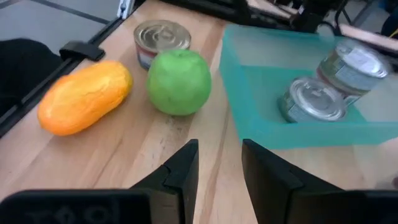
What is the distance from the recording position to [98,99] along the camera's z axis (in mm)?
211

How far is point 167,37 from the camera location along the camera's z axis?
30.0cm

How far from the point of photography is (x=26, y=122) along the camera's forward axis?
22.2cm

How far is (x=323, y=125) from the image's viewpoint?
0.22 m

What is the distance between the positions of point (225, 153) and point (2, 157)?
230mm

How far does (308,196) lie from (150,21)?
0.33 m

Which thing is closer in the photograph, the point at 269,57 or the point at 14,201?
the point at 14,201

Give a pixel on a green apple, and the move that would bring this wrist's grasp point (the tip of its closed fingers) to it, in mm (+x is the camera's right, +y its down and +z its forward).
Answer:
(180, 81), offset (-33, -54, 113)

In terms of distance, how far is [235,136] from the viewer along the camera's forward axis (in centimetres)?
26.2

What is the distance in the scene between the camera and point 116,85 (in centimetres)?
22.7

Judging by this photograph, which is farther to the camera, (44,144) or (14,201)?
(44,144)

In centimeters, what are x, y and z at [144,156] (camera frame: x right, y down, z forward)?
(-6.3, 4.8, 22.4)

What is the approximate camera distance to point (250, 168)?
8.9 cm

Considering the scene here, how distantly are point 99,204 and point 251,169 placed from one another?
67 millimetres

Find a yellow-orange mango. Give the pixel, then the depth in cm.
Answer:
[84, 97], 20.3 cm

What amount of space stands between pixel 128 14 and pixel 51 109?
0.27 m

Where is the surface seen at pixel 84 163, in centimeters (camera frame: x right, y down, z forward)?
(-12.0, 5.3, 20.7)

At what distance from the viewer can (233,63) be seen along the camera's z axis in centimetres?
27.5
